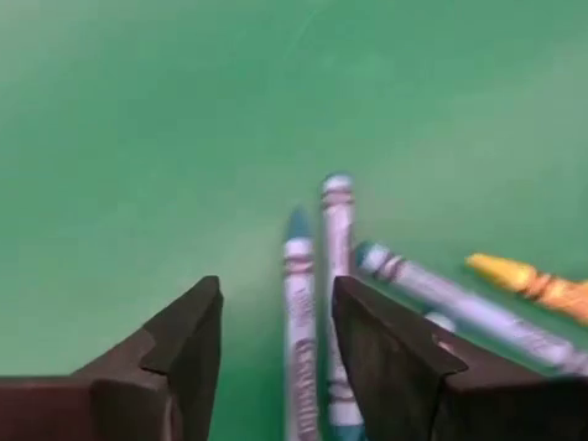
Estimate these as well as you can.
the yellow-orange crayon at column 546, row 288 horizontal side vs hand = right
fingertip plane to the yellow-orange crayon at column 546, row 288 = 2 centimeters
